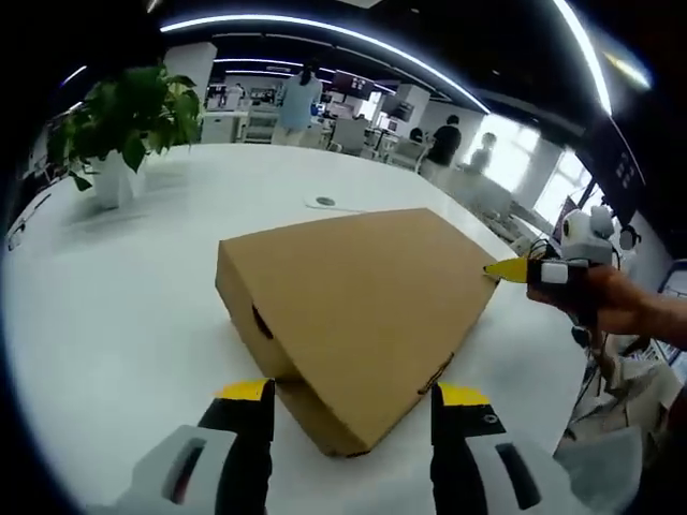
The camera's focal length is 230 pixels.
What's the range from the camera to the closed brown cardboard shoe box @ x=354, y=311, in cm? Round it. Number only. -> 13
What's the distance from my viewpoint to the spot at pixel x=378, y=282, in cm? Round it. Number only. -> 15
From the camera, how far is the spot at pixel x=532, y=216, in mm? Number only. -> 2969
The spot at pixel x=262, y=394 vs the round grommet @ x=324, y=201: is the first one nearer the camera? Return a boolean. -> True
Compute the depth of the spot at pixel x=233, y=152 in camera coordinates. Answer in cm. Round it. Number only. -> 59
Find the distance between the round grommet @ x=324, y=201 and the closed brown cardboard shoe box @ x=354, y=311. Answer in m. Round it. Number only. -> 0.38
